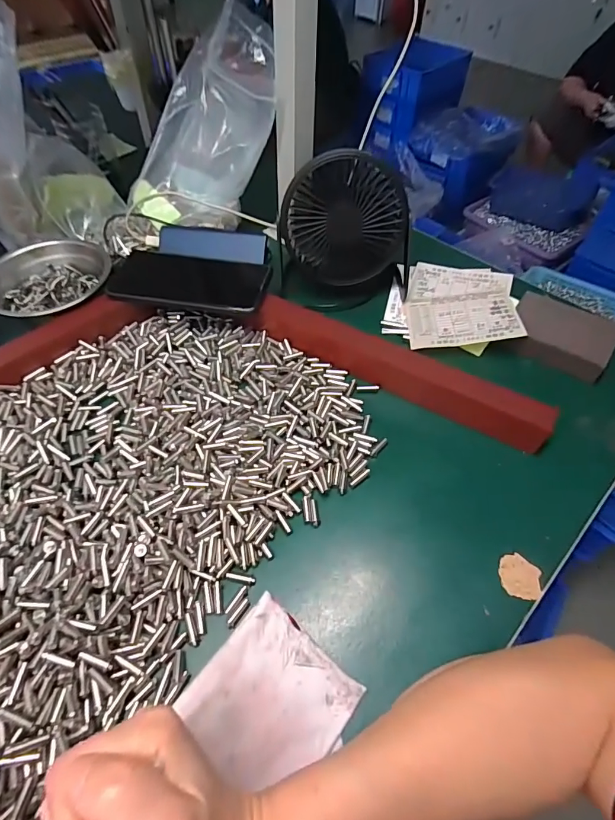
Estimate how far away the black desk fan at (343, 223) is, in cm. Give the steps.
Opposite edges: (343, 148), (343, 297)
Actual size ≈ 16.2 cm
Apparent size = 297 - 148 = 149 px
Focal length ≈ 430 px
Depth = focal length · actual size / apparent size = 430 · 16.2 / 149 = 46.8 cm
